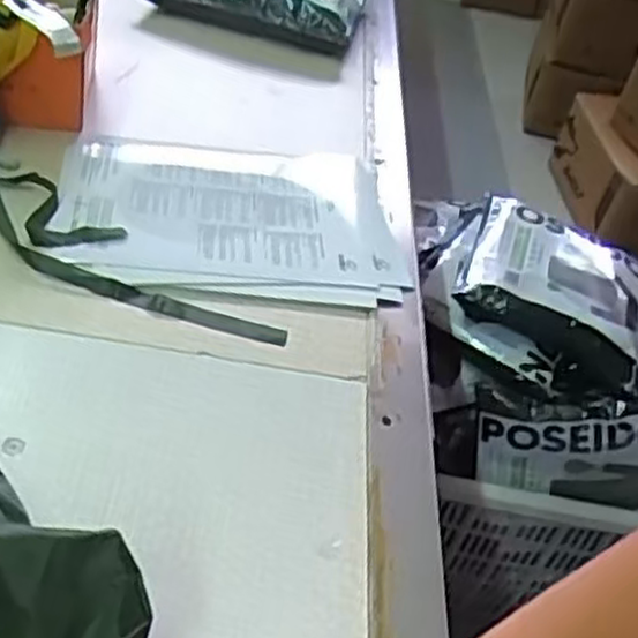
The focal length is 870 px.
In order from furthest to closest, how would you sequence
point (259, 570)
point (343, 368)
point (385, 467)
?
point (343, 368)
point (385, 467)
point (259, 570)

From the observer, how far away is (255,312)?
0.737 m

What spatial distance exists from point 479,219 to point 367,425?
81.2cm

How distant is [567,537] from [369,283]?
740mm

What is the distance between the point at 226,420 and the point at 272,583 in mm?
134

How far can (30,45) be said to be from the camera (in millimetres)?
780

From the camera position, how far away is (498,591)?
143.5 cm

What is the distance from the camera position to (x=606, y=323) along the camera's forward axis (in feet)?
4.022

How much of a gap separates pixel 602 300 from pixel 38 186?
81.2cm

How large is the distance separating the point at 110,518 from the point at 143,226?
30.3 cm

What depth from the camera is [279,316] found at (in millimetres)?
739

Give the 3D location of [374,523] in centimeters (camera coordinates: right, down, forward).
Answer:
(3.7, 13.9, 60.9)

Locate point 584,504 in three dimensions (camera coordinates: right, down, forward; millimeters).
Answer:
(368, 258, 1261)

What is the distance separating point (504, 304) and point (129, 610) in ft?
2.840

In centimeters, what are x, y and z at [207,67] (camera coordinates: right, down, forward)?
(-13.5, -30.4, 103.7)

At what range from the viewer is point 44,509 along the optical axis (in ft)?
1.818

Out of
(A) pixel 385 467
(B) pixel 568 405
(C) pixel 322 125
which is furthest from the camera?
(B) pixel 568 405

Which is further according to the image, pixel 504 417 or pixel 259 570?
pixel 504 417

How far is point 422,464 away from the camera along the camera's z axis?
65.7cm

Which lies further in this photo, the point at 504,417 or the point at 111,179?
the point at 504,417

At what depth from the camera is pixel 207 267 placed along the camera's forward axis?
75.8 centimetres

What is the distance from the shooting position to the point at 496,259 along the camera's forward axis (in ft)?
4.137

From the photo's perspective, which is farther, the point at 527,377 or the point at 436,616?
the point at 527,377
